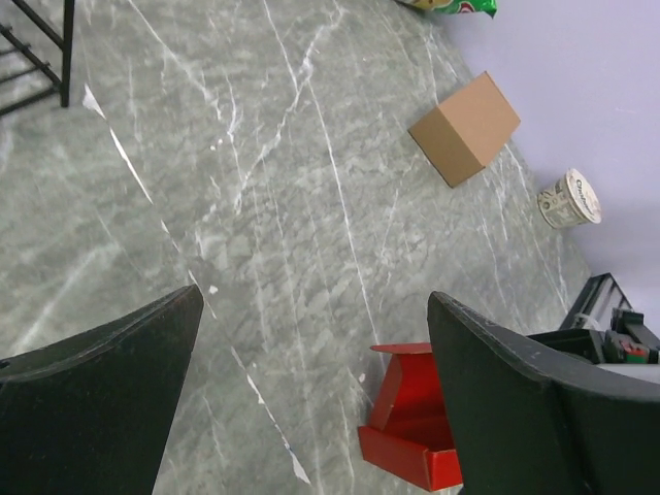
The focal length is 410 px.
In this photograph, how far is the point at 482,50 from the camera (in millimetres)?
694

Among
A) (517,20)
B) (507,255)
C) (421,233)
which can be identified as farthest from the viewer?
(517,20)

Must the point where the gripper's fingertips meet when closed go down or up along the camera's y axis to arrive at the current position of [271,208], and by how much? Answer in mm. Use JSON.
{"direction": "up", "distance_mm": 53}

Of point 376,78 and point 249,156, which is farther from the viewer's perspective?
point 376,78

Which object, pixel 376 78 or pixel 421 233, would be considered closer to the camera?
pixel 421 233

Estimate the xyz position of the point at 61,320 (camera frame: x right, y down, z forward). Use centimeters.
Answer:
(-15.6, 4.1, 23.3)

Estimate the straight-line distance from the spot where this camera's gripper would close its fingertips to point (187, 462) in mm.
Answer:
166

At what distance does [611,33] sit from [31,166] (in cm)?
72.1

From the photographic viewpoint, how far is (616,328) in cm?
25.2

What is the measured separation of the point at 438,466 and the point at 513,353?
192mm

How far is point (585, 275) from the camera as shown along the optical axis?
64.6 cm

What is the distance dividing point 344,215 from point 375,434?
0.642 feet

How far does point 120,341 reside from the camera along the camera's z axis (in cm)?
9.3

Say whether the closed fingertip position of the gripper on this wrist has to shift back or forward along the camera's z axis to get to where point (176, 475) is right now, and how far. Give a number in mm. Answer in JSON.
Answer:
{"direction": "forward", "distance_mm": 88}

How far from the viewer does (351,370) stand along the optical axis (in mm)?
332

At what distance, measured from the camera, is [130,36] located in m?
0.33

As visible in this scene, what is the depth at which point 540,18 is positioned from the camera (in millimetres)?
621

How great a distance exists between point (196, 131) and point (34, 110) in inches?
4.28

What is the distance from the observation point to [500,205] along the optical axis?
57.0cm

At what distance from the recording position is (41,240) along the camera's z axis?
24.1 centimetres

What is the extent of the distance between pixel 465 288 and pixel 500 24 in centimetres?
48.2

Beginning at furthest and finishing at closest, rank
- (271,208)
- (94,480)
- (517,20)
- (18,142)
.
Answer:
1. (517,20)
2. (271,208)
3. (18,142)
4. (94,480)

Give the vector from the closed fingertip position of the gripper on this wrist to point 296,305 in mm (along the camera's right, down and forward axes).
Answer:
(-20, 27, 176)

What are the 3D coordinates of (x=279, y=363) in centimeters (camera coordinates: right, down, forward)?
(-3.6, 8.4, 30.0)

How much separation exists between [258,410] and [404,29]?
569 millimetres

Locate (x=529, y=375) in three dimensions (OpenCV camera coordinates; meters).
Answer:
(0.037, 0.023, 0.074)

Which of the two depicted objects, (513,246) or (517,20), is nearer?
(513,246)
